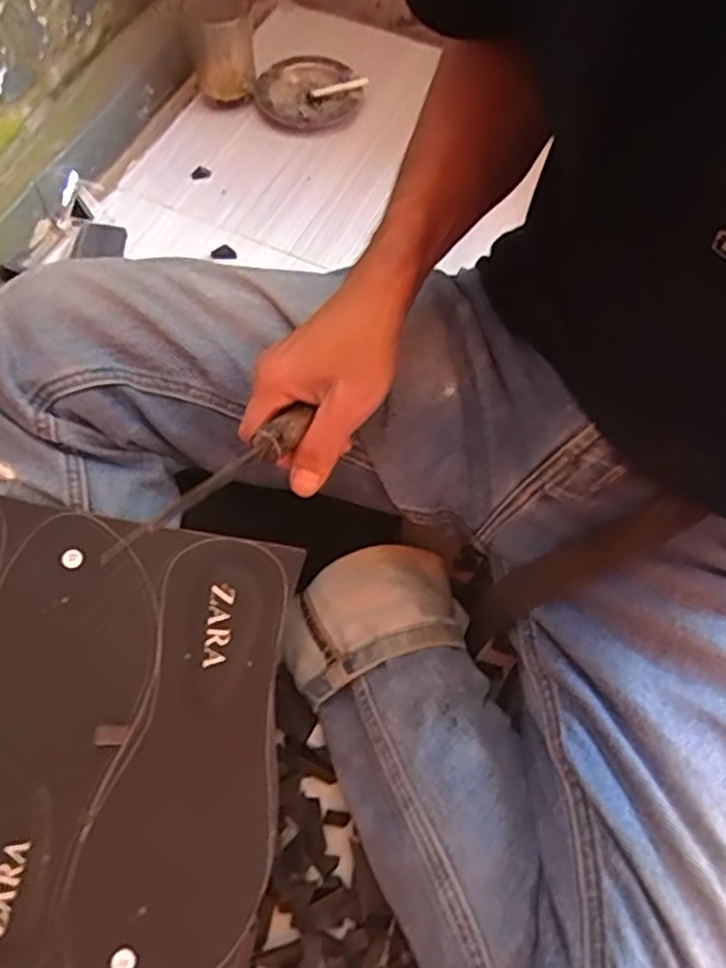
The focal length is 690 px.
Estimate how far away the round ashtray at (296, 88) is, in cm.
77.8
